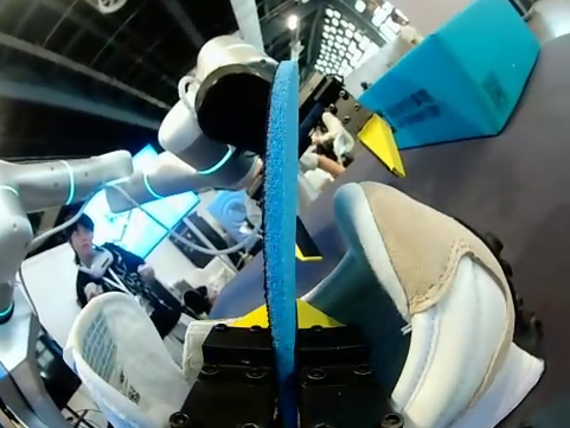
Prompt: How far are the insole seen at (281, 249) and the spot at pixel (147, 236) from each other? (Unit: centimetres) Leave out the unit.
Response: 190.0

Prompt: Of the spot at pixel (172, 38) and the insole seen at (281, 249), which is a longer way from the camera?
Response: spot at pixel (172, 38)

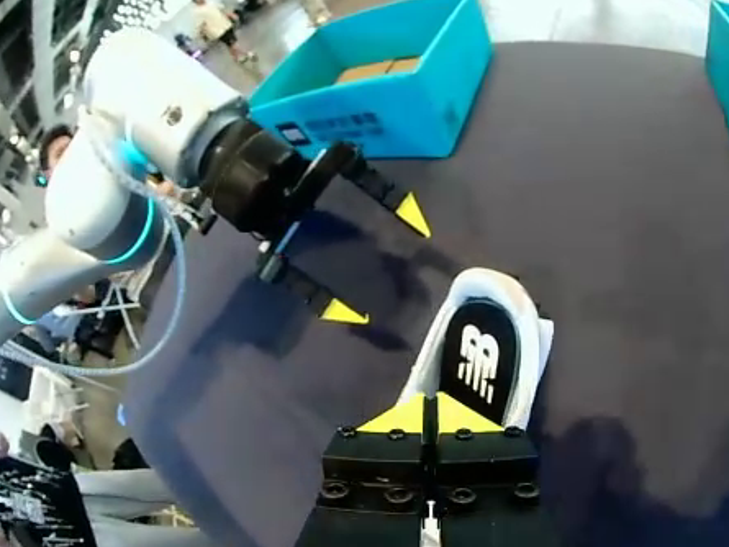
Prompt: How far are the shoe seen at (484, 351) and the spot at pixel (444, 69) from each other? (Unit: centimetres) Leave out the unit.
Response: 35.2

Prompt: Of the shoe seen at (484, 351) and the spot at pixel (441, 289), which is a longer way from the camera?
Response: spot at pixel (441, 289)

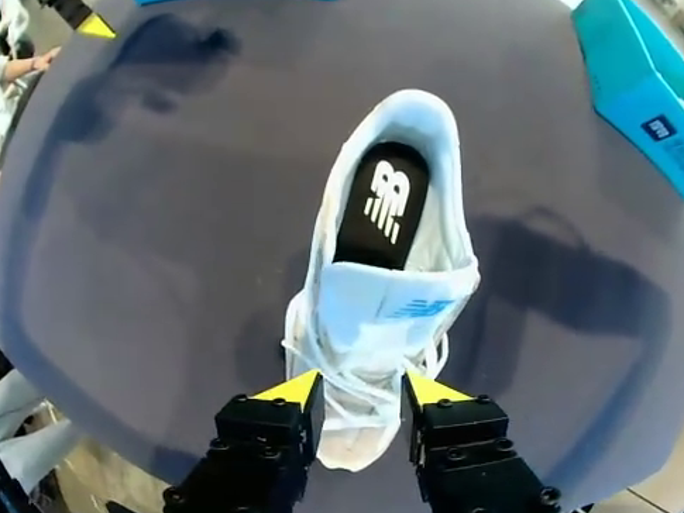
Prompt: How far are the spot at pixel (399, 462) and the dark insole seen at (382, 206) from each other? (Unit: centimetres) Leave out the unit.
Response: 25.3

Prompt: Of the spot at pixel (437, 151) and the dark insole seen at (382, 206), which is a longer way from the camera?
Response: dark insole seen at (382, 206)

